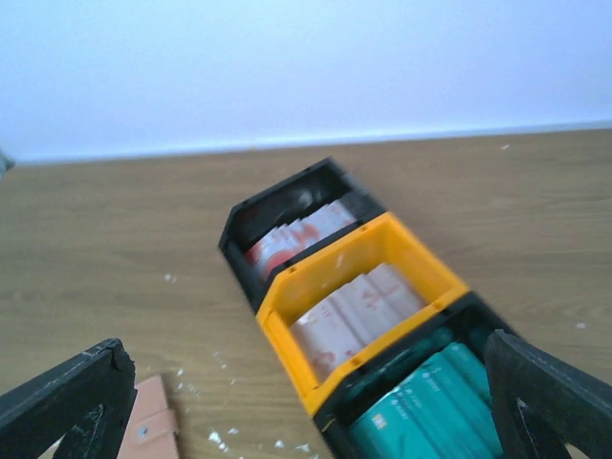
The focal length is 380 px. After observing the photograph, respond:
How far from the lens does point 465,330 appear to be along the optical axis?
35.2 cm

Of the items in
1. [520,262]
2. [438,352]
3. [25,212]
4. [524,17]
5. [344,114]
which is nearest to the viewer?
[438,352]

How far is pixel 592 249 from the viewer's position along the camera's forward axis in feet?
1.382

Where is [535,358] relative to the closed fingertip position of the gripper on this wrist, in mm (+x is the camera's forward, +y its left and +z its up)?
(-18, -47, 6)

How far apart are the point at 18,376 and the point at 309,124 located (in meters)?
0.529

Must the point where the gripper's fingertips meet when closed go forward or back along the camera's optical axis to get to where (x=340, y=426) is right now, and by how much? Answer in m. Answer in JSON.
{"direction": "forward", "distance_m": 0.216}

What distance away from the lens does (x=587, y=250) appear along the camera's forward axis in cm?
42.1

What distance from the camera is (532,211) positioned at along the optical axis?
0.467 meters

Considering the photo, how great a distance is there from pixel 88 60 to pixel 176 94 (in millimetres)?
136

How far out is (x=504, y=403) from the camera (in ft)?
0.281

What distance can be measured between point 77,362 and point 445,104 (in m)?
0.595

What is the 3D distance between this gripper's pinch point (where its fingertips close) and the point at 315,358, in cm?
30.1

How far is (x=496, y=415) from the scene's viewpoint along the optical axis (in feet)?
0.291

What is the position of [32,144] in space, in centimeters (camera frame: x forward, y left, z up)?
(73.2, 54.5, 17.0)

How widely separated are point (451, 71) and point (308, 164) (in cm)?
24.7

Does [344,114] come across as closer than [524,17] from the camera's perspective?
No

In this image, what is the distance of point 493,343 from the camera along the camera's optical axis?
9.0 centimetres

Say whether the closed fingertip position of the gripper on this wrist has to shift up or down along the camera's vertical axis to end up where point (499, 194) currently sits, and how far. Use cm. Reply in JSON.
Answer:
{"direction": "up", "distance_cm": 8.1}

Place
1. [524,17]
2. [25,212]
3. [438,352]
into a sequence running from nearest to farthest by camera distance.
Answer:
[438,352] < [524,17] < [25,212]

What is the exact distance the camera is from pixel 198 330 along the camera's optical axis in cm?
44.6

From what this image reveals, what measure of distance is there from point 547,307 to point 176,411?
1.329ft

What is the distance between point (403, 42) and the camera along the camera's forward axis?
1.643 ft

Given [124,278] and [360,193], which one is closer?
[360,193]

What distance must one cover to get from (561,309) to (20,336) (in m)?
0.653

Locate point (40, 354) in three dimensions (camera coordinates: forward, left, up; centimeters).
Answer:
(46.4, 33.5, -15.5)

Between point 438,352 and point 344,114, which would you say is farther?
point 344,114

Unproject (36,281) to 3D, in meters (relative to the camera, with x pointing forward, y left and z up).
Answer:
(0.543, 0.397, -0.074)
